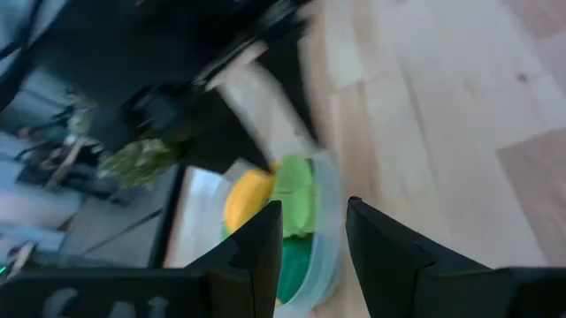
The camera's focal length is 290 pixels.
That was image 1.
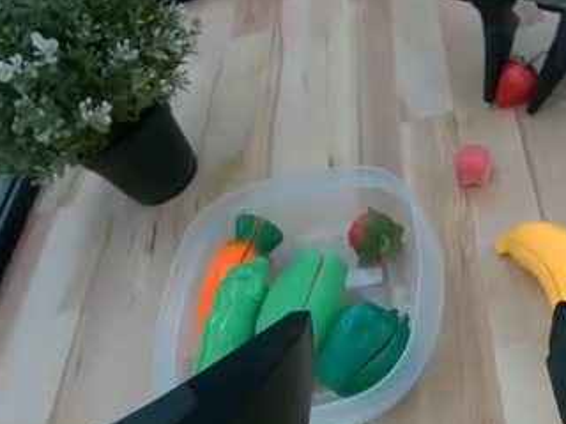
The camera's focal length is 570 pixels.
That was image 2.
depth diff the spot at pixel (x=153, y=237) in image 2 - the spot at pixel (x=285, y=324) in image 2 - 389 millimeters
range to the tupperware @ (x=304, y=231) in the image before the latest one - 228 millimeters
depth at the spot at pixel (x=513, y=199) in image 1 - 182 millimeters
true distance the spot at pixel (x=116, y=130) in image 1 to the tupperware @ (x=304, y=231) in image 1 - 150 millimeters
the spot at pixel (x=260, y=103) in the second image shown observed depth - 541 millimeters
